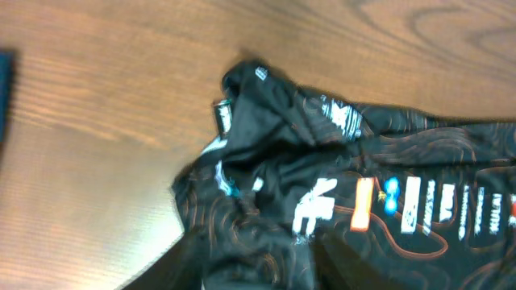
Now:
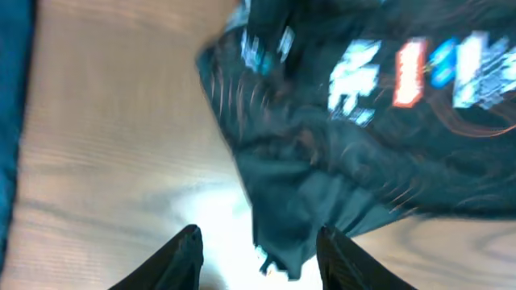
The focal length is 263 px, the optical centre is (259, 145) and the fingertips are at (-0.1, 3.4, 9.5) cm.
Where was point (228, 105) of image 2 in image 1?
[200, 225]
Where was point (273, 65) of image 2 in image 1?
[245, 190]
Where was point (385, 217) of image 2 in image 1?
out of view
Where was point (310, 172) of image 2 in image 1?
out of view
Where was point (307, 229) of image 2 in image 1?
out of view
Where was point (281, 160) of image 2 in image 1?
[246, 282]
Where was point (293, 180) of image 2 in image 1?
out of view
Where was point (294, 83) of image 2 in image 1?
[262, 206]
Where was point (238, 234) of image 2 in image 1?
out of view
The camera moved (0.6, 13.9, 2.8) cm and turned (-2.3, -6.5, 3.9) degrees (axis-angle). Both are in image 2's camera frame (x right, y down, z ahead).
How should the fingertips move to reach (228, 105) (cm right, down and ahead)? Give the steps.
Same point in image 1: (200, 225)
Lens distortion: small
Corrected for the turn = (200, 225) rotated by (2.3, 6.5, -3.9) degrees = (236, 215)
Shift in y = 215 - 105 = 110 px
Pixels from centre = 215 - 145 = 70 px
Depth = (focal length * move down - pixels from centre * move ahead) / shift = (263 * 13.9 - 70 * 2.8) / 110 = (3655.7 - 196) / 110 = 3459.7 / 110 = 31.5 cm
Right of the camera = (x - centre x) * depth / focal length = (228 - 259) * 31.5 / 263 = -3.7 cm
Down from the camera = (y - centre y) * depth / focal length = (105 - 145) * 31.5 / 263 = -4.8 cm
From the fingertips = (right, down, depth) - fingertips = (-3.7, -4.8, 31.5) - (-0.1, 3.4, 9.5) = (-3.6, -8.2, 22.0) cm
Between the fingers? no
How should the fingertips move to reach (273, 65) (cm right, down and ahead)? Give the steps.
Same point in image 1: (245, 190)
Lens distortion: small
Corrected for the turn = (245, 190) rotated by (2.3, 6.5, -3.9) degrees = (278, 179)
Shift in y = 179 - 65 = 114 px
Pixels from centre = 179 - 145 = 34 px
Depth = (focal length * move down - pixels from centre * move ahead) / shift = (263 * 13.9 - 34 * 2.8) / 114 = (3655.7 - 95.2) / 114 = 3560.5 / 114 = 31.2 cm
Right of the camera = (x - centre x) * depth / focal length = (273 - 259) * 31.2 / 263 = 1.7 cm
Down from the camera = (y - centre y) * depth / focal length = (65 - 145) * 31.2 / 263 = -9.5 cm
From the fingertips = (right, down, depth) - fingertips = (1.7, -9.5, 31.2) - (-0.1, 3.4, 9.5) = (1.8, -12.9, 21.7) cm
Between the fingers? no
